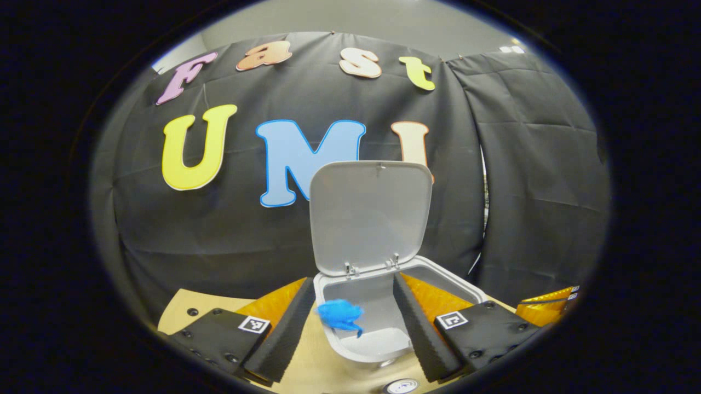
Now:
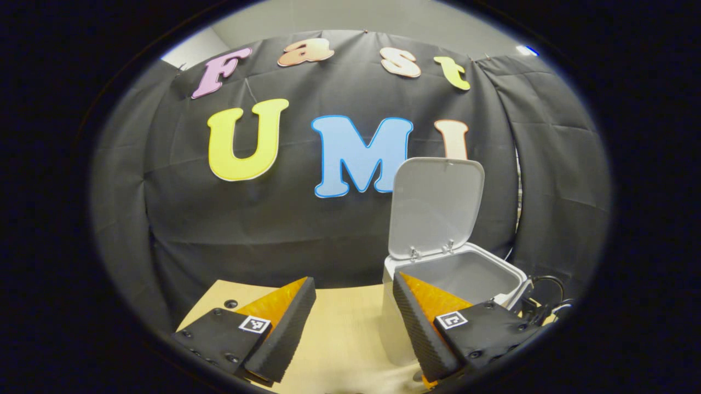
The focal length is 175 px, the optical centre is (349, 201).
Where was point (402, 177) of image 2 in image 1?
[321, 184]
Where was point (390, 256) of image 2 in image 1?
[321, 273]
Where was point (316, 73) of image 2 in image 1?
[270, 77]
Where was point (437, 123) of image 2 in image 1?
[394, 126]
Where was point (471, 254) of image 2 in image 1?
[421, 269]
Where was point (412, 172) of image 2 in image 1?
[334, 178]
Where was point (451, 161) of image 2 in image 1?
[385, 164]
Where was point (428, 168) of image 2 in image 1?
[355, 173]
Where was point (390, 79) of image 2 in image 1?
[346, 80]
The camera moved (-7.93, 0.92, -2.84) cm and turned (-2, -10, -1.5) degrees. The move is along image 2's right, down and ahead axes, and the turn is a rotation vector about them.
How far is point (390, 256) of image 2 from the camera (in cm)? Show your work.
Match in image 1: (321, 273)
Lens distortion: too large to triangulate
Depth by eye ≈ 32.2 cm
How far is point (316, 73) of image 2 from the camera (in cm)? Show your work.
Match in image 1: (270, 77)
Lens distortion: too large to triangulate
Depth by eye ≈ 53.0 cm
